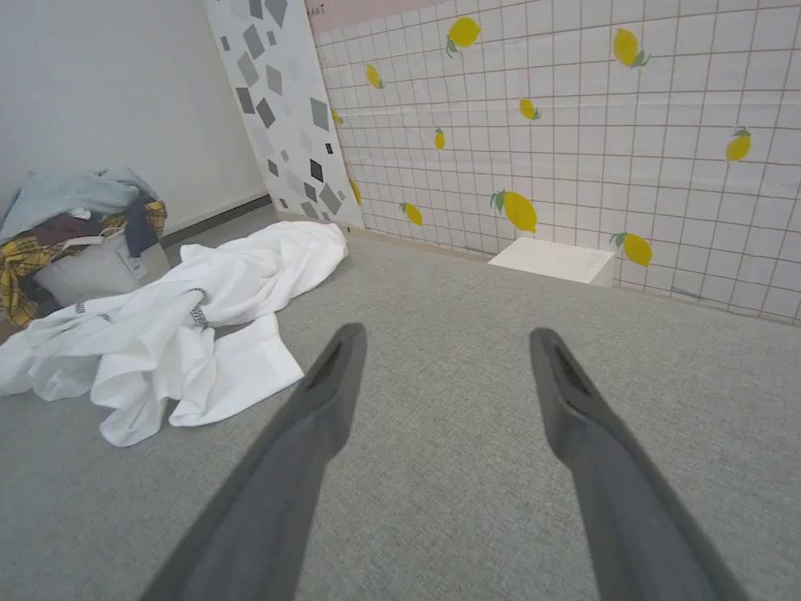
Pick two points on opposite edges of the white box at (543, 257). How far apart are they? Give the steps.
Real span ≈ 23.0 cm
Edges: (503, 250), (612, 270)
Span in pixels = √((612 − 503)² + (270 − 250)²) = 111 px
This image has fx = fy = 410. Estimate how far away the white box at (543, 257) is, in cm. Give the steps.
Distance = focal length × real span / span in pixels = 410 × 23.0 / 111 = 85.0 cm
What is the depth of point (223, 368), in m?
0.300
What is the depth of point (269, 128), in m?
1.390
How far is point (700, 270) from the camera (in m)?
0.744
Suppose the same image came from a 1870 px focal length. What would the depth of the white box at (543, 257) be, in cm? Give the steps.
Distance = focal length × real span / span in pixels = 1870 × 23.0 / 111 = 387.5 cm
